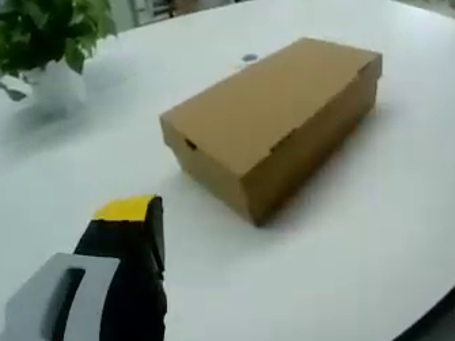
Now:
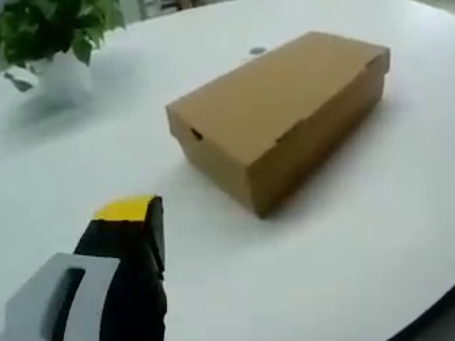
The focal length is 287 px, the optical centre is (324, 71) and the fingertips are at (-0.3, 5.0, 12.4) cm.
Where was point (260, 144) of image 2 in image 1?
[254, 153]
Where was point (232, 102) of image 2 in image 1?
[226, 112]
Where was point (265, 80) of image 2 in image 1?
[258, 88]
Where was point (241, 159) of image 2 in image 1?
[235, 170]
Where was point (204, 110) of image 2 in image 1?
[197, 119]
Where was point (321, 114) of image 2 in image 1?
[314, 122]
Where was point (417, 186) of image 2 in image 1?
[412, 191]
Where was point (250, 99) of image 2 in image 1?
[243, 109]
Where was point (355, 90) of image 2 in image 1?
[348, 97]
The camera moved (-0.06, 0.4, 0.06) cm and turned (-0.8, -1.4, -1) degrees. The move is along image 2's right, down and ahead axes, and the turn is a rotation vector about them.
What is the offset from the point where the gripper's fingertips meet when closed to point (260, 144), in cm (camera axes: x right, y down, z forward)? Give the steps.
In image 1: (254, 153)
Lens distortion: small
Corrected for the turn = (254, 153) rotated by (0.8, 1.4, 1) degrees = (260, 147)
Disparity in y = 147 - 144 = 3 px, too small to triangulate
Estimated depth ≈ 25.8 cm
Right of the camera ≈ -6.0 cm
Down from the camera ≈ 6.8 cm
Offset = (right, down, depth) - fingertips = (-6.0, 6.8, 25.8) - (-0.3, 5.0, 12.4) = (-5.7, 1.8, 13.4) cm
Is that point where the fingertips would close? no
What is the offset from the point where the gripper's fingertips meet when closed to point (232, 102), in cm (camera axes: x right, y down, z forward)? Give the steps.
In image 1: (226, 112)
Lens distortion: small
Corrected for the turn = (226, 112) rotated by (0.8, 1.4, 1) degrees = (233, 106)
Disparity in y = 106 - 102 = 4 px, too small to triangulate
Estimated depth ≈ 32.0 cm
Right of the camera ≈ -10.6 cm
Down from the camera ≈ 3.6 cm
Offset = (right, down, depth) - fingertips = (-10.6, 3.6, 32.0) - (-0.3, 5.0, 12.4) = (-10.3, -1.4, 19.6) cm
Is that point where the fingertips would close? no
